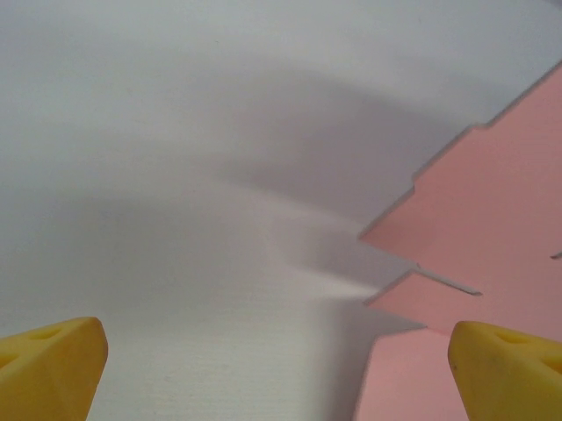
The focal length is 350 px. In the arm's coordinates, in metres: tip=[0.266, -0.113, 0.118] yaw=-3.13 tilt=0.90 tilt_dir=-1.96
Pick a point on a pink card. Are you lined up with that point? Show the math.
Pink card: at (492, 219)
Spot straight below the gripper: (198, 336)
Error right in the image ≈ 0.081 m
Error up in the image ≈ 0.042 m
Image right, in the arm's axes = (cos(yaw), sin(yaw)) = (cos(-3.13), sin(-3.13)) = (-1.000, -0.012)
Image up, in the arm's axes = (-sin(yaw), cos(yaw)) = (0.012, -1.000)
Move = error right * image right + error up * image up = 0.081 * (-1.000, -0.012) + 0.042 * (0.012, -1.000) = (-0.080, -0.043) m
Target = tip + move = (0.266, -0.113) + (-0.080, -0.043) = (0.186, -0.156) m
Distance to move = sqrt((-0.080)^2 + (-0.043)^2) = 0.091 m
Lined up (within 0.02 m)? 0.091 >= 0.02, so no
